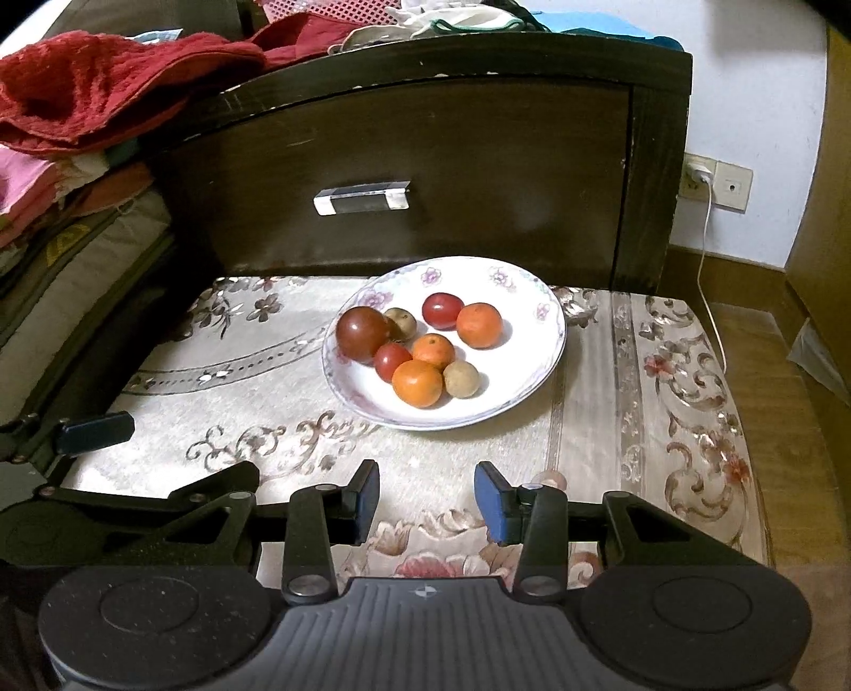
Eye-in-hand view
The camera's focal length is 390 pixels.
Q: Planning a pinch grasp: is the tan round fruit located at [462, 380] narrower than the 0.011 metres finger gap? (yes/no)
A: No.
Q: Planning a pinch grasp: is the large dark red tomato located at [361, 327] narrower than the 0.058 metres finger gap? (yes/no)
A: Yes.
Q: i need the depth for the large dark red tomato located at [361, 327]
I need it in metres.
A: The large dark red tomato located at [361, 327] sits about 0.277 metres away.
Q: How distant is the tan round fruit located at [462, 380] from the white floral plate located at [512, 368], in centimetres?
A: About 4.3 centimetres apart.
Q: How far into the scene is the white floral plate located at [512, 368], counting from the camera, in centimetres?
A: That's 27.7 centimetres.
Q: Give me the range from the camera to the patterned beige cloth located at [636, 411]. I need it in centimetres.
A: 24.4 centimetres.
